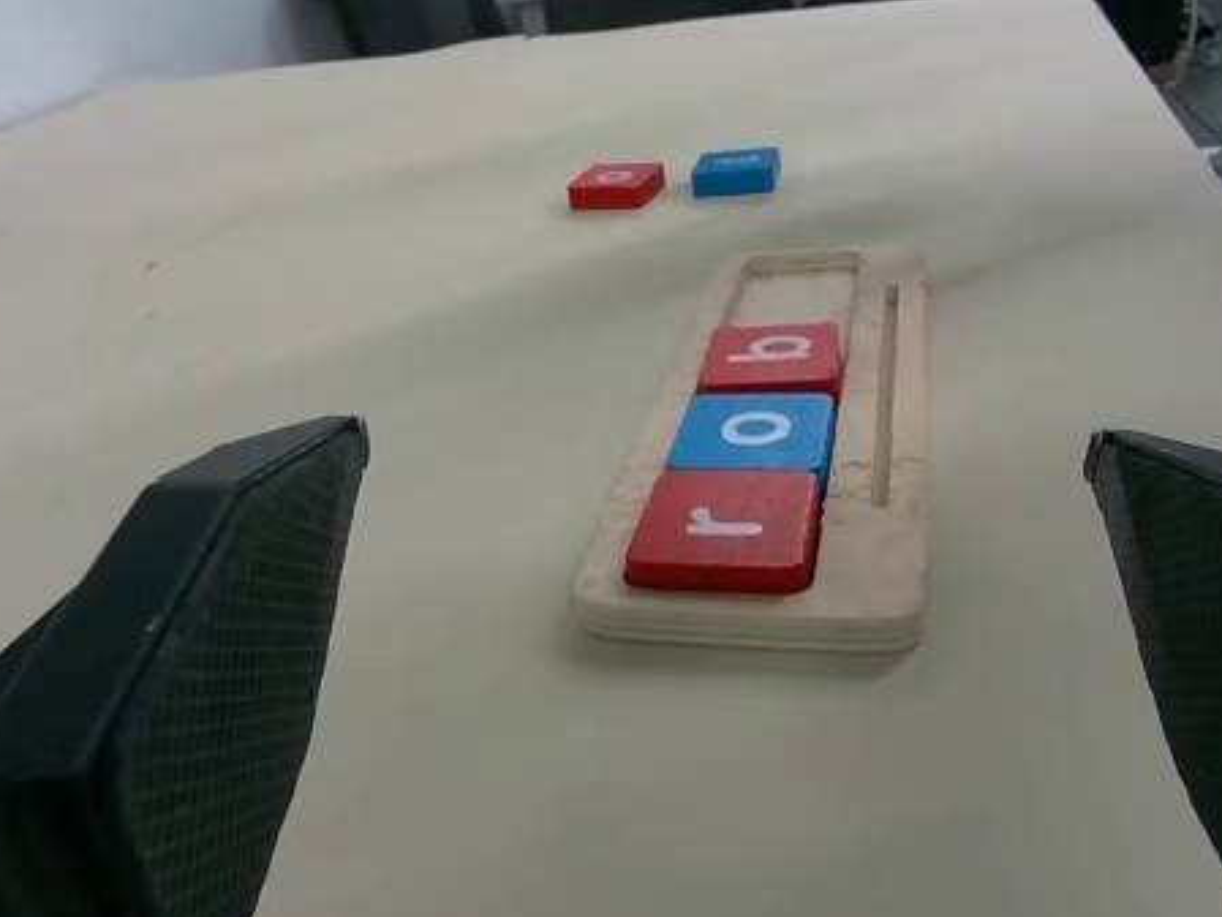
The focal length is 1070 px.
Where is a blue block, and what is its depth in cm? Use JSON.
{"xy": [736, 431], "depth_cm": 22.8}
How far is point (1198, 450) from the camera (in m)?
0.095
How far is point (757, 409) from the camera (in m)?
0.235
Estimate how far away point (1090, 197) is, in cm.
35.5
